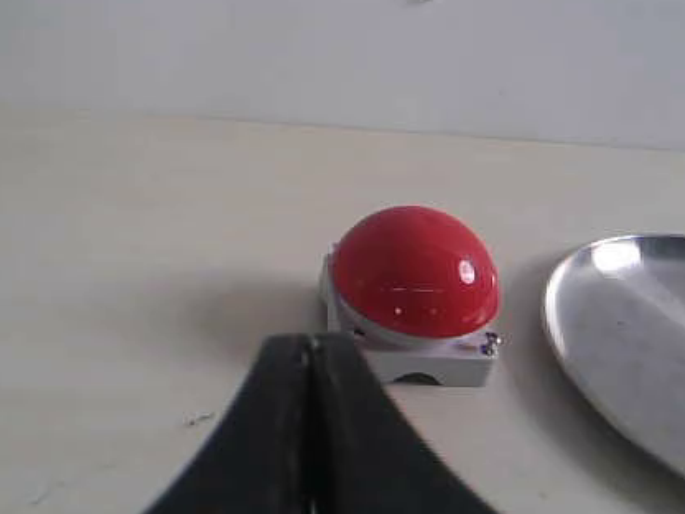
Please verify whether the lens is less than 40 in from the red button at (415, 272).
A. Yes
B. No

A. Yes

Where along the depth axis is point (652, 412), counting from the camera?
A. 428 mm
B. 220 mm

A. 428 mm

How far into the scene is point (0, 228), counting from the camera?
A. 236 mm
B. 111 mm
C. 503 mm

C. 503 mm

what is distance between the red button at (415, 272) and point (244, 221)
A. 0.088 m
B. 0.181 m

B. 0.181 m

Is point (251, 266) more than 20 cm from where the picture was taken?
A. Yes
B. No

A. Yes

